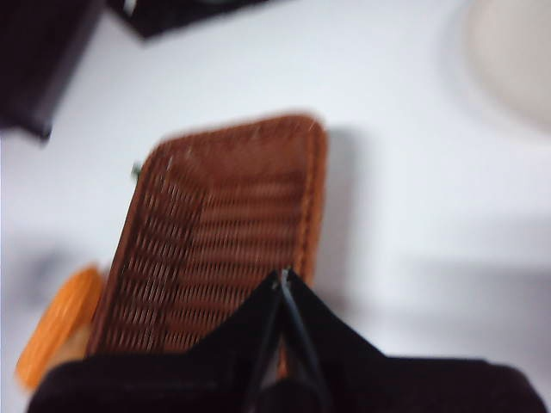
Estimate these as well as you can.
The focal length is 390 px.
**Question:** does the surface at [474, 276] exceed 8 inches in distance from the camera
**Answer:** Yes

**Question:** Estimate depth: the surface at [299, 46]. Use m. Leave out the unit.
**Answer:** 0.446

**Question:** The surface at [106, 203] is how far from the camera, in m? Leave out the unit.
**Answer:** 0.507

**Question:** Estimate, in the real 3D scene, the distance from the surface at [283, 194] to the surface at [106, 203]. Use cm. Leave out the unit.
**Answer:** 27.6

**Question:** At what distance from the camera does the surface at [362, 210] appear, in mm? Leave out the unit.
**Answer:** 322

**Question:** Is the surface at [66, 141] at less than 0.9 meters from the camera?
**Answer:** Yes

